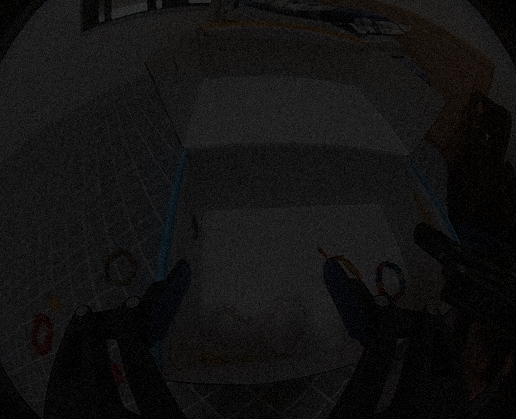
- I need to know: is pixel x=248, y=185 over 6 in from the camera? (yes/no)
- yes
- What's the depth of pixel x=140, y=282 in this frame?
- Approximately 8.5 in.
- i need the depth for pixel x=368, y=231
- Pixel x=368, y=231 sits about 11.6 in away.
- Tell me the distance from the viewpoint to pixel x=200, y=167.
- Pixel x=200, y=167 sits about 9.2 in away.
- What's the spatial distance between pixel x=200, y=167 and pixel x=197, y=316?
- Close to 7.0 in.
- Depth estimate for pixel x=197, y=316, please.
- 7.8 in, roughly.
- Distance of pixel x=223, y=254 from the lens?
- It's 10.3 in away.
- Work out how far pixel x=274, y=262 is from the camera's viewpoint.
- It's roughly 10.1 in from the lens.
